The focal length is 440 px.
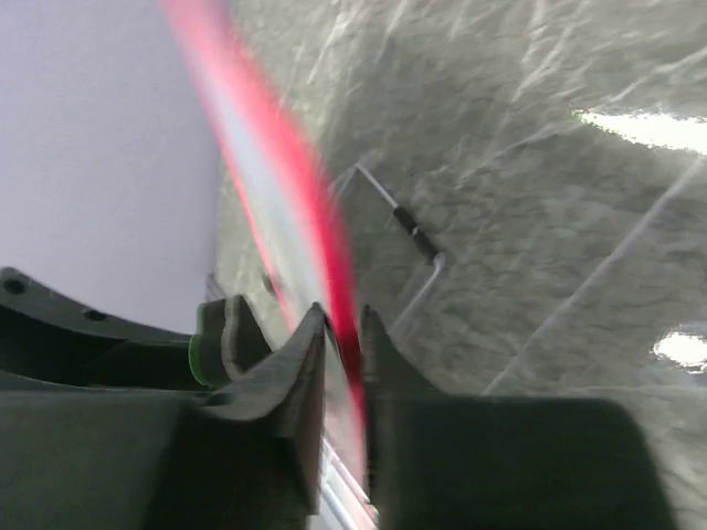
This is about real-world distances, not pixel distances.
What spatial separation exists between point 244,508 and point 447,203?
0.279m

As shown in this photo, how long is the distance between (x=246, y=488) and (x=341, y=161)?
39.5cm

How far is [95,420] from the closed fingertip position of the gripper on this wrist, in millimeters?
118

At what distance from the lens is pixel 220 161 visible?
76.9 centimetres

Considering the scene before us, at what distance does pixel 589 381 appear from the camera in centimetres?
23.7

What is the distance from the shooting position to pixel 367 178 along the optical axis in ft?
1.310

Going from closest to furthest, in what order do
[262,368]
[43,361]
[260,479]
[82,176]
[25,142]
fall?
[260,479]
[262,368]
[43,361]
[25,142]
[82,176]

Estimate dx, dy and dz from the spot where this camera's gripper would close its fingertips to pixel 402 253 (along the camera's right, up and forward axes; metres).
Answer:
(0.039, 0.026, 0.214)

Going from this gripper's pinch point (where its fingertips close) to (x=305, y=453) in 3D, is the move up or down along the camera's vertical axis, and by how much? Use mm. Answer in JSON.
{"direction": "down", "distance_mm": 24}

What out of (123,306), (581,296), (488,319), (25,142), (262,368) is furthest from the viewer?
(123,306)

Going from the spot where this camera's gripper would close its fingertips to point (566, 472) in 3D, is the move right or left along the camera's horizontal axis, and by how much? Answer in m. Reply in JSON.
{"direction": "right", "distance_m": 0.019}

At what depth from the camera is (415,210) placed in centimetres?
34.7

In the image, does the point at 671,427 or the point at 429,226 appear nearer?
the point at 671,427

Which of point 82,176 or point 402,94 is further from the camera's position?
point 82,176

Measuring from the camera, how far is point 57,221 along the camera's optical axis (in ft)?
2.265

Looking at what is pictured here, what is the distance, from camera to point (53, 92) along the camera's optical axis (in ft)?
2.063

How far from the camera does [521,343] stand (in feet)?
0.890

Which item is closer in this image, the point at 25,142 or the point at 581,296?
the point at 581,296

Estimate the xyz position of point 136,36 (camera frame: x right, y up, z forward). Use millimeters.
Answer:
(-346, 346, 657)

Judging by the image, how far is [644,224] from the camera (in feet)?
0.689

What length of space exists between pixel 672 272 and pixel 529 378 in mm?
103

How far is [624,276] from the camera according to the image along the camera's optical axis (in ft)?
0.717

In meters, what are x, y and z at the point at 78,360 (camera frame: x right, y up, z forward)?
(-0.126, -0.043, 0.191)

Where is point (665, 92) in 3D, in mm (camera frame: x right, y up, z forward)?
(141, 79, 199)

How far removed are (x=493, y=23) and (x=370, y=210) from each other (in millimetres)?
178

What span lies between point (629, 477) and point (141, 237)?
0.846 metres

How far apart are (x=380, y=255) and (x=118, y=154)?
1.783 ft
